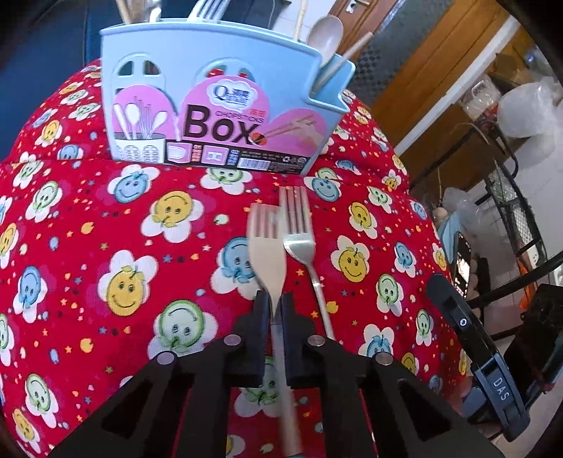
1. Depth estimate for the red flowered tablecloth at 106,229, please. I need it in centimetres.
~10.8 cm
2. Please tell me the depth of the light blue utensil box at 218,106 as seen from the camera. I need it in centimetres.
~11.7 cm
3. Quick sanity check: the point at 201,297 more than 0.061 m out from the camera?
yep
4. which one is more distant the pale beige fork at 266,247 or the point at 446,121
the point at 446,121
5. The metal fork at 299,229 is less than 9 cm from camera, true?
nope
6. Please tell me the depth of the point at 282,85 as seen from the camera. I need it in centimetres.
~11.2 cm
